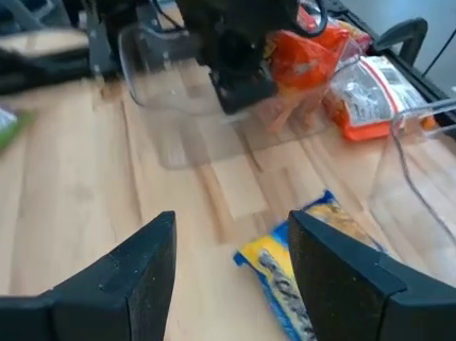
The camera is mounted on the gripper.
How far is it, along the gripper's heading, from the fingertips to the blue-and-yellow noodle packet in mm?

about 160 millimeters

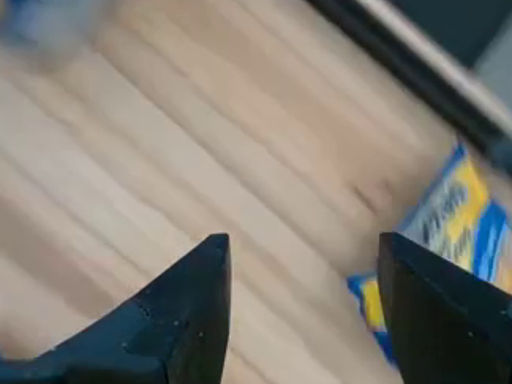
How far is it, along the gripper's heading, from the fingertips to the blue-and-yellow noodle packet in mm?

about 207 millimeters

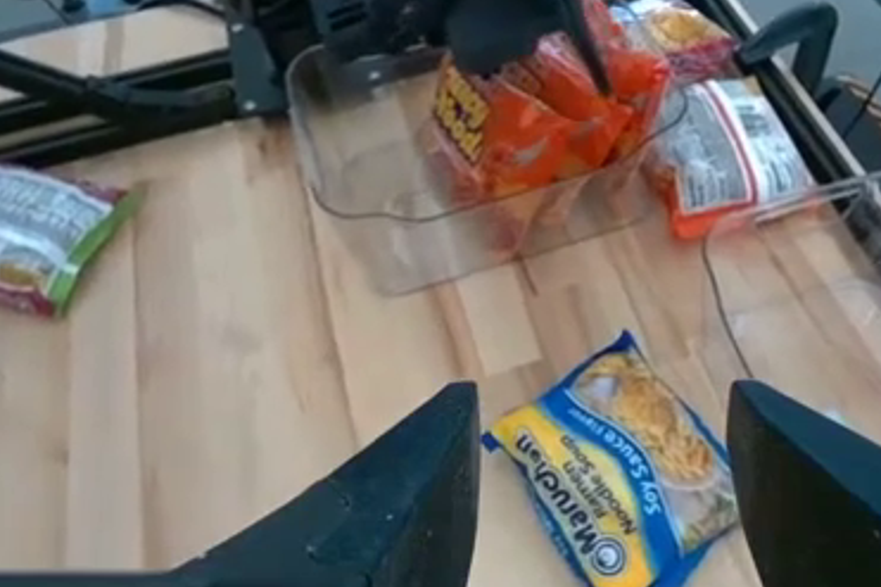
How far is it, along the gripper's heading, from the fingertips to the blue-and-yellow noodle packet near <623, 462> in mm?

about 290 millimeters

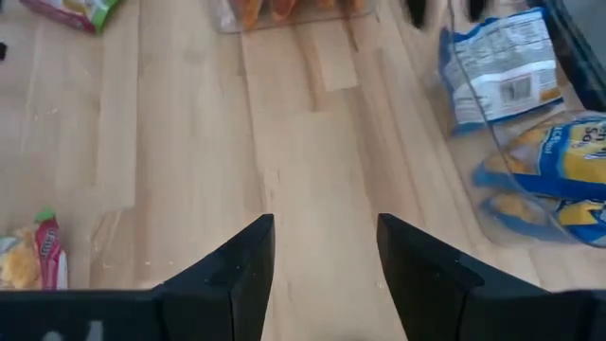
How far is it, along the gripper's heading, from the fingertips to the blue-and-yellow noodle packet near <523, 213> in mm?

about 153 millimeters

